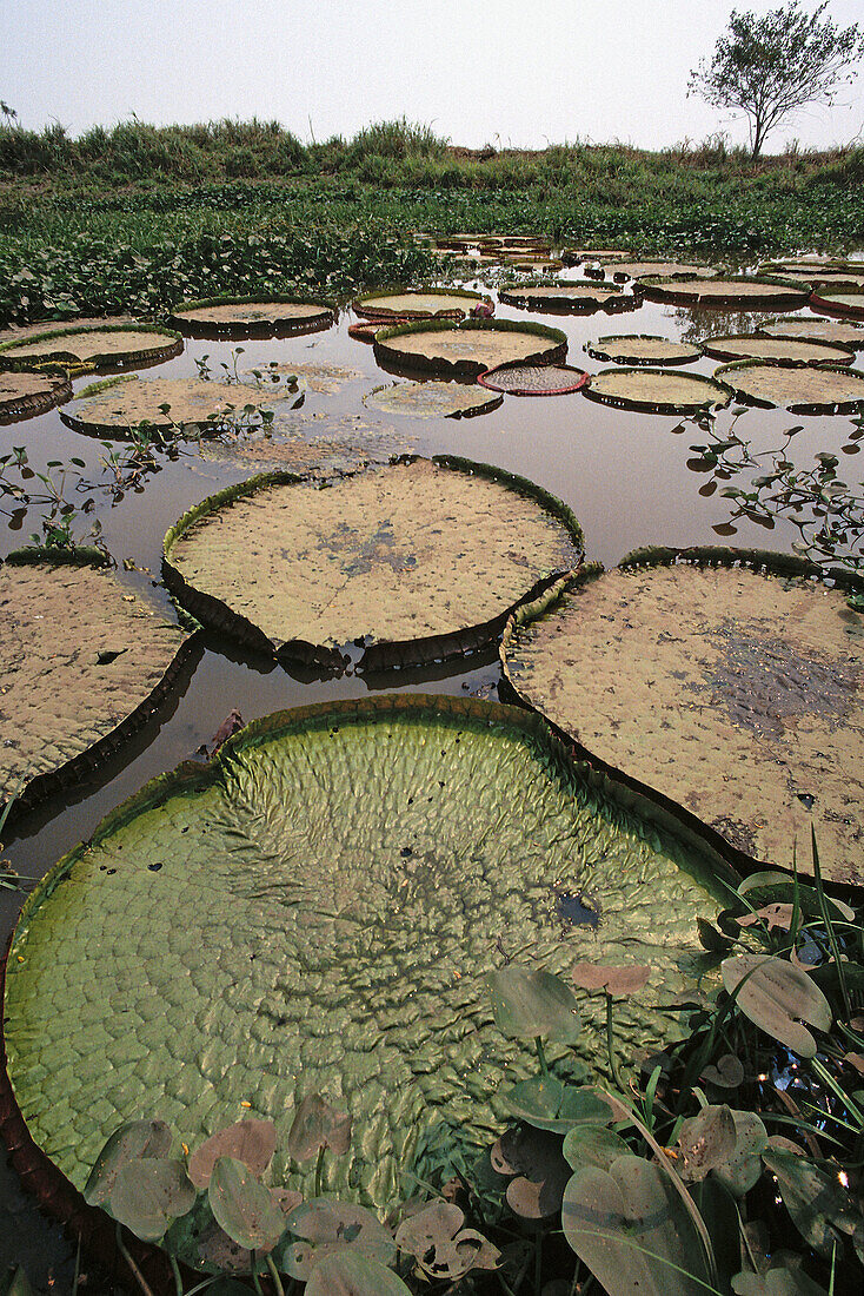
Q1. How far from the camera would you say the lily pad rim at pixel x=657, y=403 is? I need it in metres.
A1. 4.748 m.

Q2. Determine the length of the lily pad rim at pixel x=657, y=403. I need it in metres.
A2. 0.930 m.

